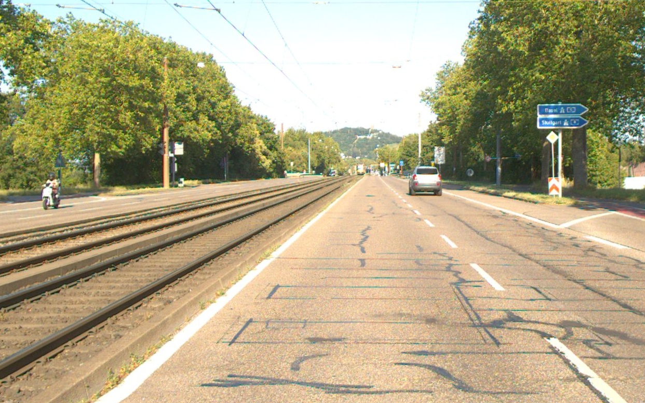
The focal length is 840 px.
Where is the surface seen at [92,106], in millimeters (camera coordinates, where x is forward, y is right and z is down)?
(68498, -18364, -7304)

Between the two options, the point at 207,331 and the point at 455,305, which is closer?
the point at 207,331

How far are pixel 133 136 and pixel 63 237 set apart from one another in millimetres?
61200

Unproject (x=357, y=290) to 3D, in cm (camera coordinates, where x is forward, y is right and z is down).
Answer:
(1074, 44, 108)

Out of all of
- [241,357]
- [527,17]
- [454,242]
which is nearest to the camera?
[241,357]

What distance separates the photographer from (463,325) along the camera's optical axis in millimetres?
8415

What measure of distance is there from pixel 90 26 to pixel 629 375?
2778 inches

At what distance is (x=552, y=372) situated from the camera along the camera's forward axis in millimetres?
6397

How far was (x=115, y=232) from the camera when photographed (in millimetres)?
23901

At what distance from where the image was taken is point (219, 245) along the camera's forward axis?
19338mm

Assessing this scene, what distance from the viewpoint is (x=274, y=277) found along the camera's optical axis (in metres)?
12.1

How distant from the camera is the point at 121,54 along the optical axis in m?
67.4

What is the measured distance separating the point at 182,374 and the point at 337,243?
1107 cm

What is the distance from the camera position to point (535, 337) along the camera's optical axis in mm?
7816

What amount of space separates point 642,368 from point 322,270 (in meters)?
6.83

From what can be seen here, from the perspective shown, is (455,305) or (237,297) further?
(237,297)

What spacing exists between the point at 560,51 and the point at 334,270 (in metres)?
37.9

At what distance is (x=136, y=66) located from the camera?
71.8m

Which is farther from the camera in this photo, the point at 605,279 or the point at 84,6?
the point at 84,6

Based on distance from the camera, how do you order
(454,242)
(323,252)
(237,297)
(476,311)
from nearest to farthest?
1. (476,311)
2. (237,297)
3. (323,252)
4. (454,242)

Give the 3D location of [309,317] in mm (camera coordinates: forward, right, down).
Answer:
(8905, -135, 1153)

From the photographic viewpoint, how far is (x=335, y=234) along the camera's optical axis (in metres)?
19.7

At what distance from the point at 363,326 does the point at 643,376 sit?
9.54 feet
